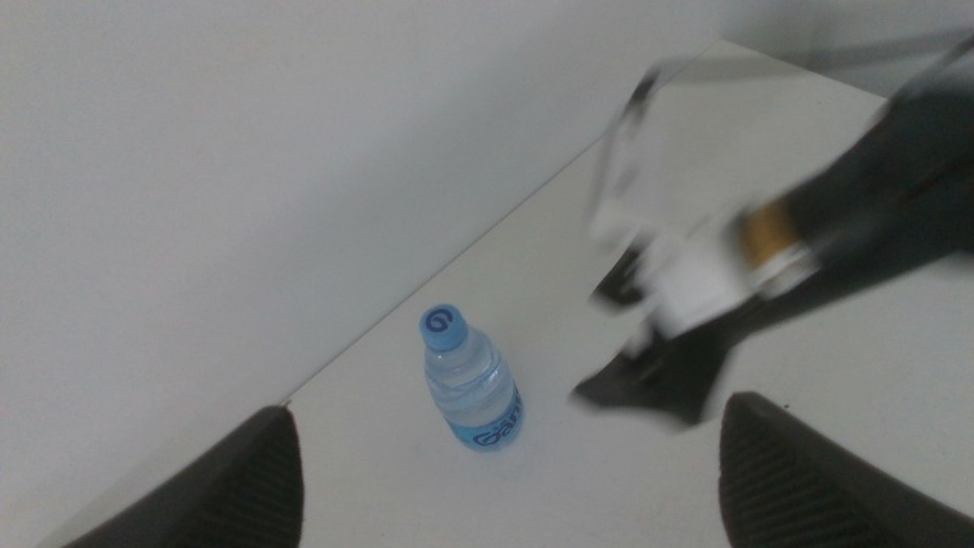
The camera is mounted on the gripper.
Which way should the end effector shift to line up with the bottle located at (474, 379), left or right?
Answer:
Left
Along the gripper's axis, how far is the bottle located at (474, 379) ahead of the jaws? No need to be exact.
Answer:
35 cm
